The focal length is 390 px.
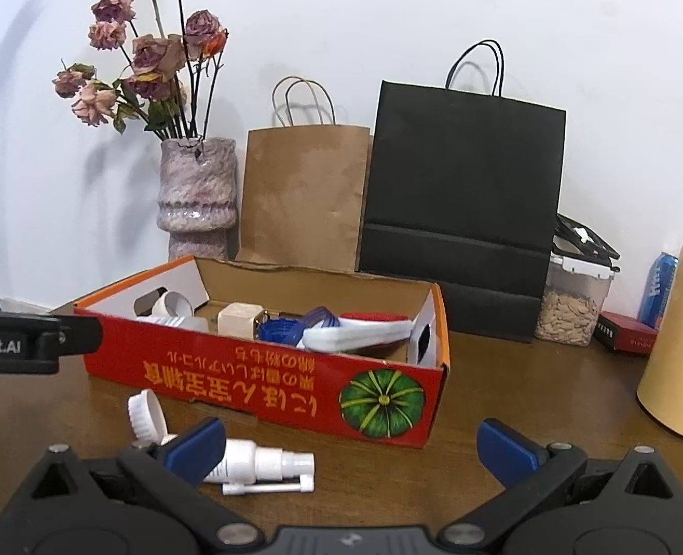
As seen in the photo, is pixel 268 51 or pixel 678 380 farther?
pixel 268 51

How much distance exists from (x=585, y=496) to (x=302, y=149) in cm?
55.9

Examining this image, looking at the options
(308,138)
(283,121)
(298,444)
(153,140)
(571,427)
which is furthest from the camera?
(153,140)

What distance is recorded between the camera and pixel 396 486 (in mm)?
221

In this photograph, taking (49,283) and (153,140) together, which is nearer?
(153,140)

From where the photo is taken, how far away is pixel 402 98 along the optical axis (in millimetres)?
467

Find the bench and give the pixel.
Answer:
(534, 386)

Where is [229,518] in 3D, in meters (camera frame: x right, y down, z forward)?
(-0.020, 0.041, 0.055)

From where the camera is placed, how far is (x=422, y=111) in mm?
465

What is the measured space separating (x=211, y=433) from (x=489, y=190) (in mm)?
448

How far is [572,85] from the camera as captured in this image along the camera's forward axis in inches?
19.21

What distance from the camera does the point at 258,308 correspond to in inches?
16.68

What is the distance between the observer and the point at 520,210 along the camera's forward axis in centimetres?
45.3

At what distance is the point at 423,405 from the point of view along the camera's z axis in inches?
9.71

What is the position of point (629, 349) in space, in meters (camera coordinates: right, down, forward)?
(0.433, 0.093, 0.455)

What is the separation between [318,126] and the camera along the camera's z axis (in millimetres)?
545

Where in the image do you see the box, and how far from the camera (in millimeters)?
(269,378), 264 millimeters

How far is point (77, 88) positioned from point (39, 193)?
1.377 ft

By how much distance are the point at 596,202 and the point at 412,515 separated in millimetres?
566

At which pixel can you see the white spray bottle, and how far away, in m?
(261, 469), 0.206 m
